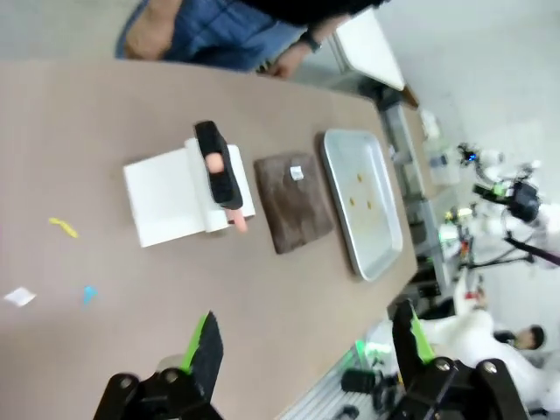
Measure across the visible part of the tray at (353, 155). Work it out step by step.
Physical size ~ 35.7 cm
Edge pixels: (345, 131), (384, 270)
Size in pixels = sqrt((384 - 345)**2 + (270 - 131)**2) = 144 px
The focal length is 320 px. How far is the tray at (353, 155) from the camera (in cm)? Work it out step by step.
Distance from the camera = focal length * physical size / size in pixels = 320 * 35.7 / 144 = 79.3 cm
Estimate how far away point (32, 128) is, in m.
0.28
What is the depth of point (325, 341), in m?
0.58
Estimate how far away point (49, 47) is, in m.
0.87
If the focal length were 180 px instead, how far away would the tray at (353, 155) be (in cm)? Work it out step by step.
Distance from the camera = focal length * physical size / size in pixels = 180 * 35.7 / 144 = 44.6 cm
